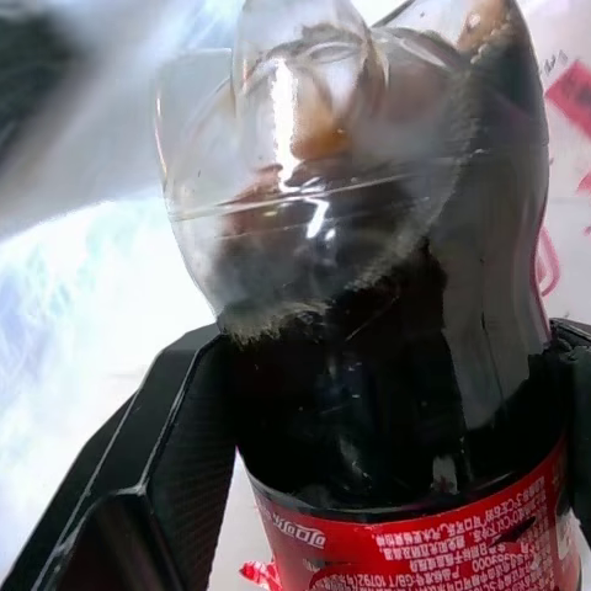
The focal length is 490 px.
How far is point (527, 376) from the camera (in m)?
0.073
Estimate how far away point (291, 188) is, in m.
0.068
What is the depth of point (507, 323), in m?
0.071
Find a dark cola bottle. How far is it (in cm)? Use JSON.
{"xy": [356, 184], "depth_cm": 6.5}
